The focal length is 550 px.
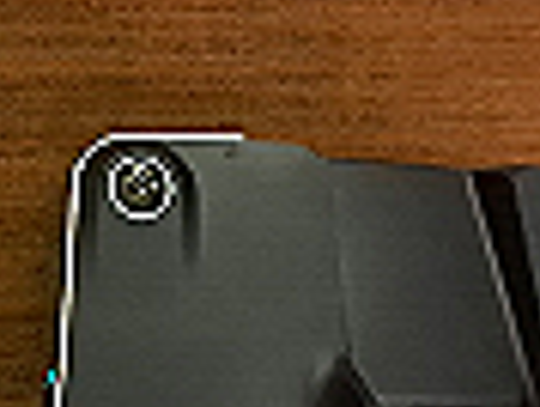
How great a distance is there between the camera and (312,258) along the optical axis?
47.8cm

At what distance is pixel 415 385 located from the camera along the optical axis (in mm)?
483

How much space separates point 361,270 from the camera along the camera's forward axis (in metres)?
0.51

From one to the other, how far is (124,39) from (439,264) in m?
0.53

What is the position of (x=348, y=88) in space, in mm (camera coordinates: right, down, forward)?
(116, -173, 865)

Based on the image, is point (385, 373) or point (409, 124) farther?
point (409, 124)

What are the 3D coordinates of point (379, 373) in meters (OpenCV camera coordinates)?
(0.092, 0.146, 0.479)

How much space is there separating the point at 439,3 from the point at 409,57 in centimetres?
11.0

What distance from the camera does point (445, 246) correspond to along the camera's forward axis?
55.4 cm

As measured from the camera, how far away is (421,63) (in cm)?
90.6

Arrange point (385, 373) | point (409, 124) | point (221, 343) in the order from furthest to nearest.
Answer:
point (409, 124)
point (385, 373)
point (221, 343)

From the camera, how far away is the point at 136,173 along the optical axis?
0.46m

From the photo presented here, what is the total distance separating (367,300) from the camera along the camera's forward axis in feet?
1.66

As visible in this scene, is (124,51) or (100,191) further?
(124,51)

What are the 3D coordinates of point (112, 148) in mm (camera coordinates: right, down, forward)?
(-134, -47, 459)

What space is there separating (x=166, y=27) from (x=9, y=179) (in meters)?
0.31

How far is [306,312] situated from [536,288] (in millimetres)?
234

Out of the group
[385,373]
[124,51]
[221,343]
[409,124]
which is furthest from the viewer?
[409,124]

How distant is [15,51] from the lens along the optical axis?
73.2 centimetres

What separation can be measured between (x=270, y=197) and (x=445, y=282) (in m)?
0.19

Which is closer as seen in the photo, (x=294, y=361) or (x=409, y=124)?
(x=294, y=361)

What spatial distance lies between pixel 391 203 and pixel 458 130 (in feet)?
1.33

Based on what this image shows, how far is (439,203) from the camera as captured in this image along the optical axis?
22.71 inches
